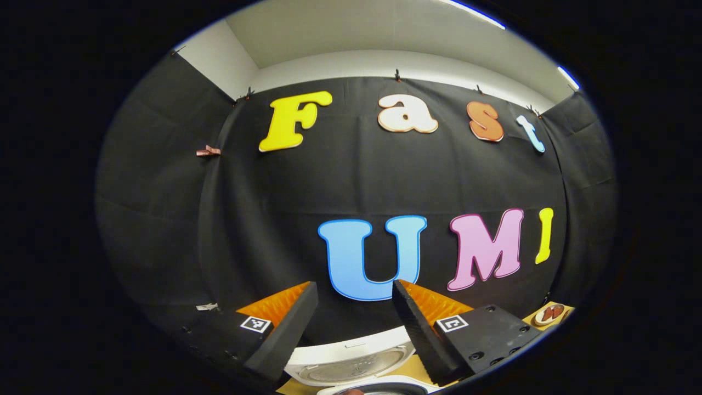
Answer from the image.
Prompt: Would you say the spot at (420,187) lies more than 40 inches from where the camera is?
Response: no

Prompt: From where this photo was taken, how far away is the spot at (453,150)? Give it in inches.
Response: It's 21.2 inches away.

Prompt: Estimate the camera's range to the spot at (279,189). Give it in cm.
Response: I'd say 55.5 centimetres.

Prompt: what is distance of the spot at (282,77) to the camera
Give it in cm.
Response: 73.3 centimetres or so.

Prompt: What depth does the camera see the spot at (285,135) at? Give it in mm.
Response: Approximately 603 millimetres.

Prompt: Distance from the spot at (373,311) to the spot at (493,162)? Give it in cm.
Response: Around 73.6 centimetres.

